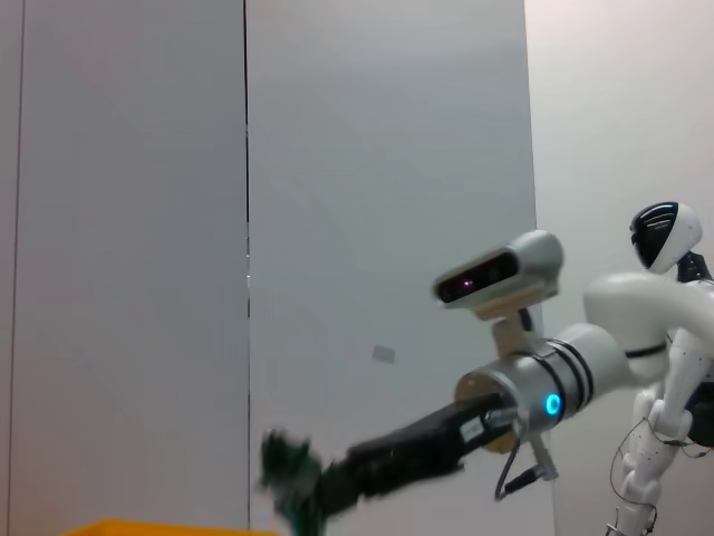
The distance from the camera to pixel column 521, row 128 is 876mm.
The camera sees the pale grey wall located at column 380, row 168 at a depth of 929mm.
Measured from the camera, the small grey tag located at column 385, row 353 is 901mm away.
Seen from the camera, pixel column 425, row 341 lies at a depth of 886mm.
The estimated depth of pixel column 326, row 26 from the camera is 976mm.
Between pixel column 690, row 363 and pixel column 528, row 188, the one lying at greater depth is pixel column 690, row 363.
By my estimate, pixel column 146, row 92 is 785mm from the camera.
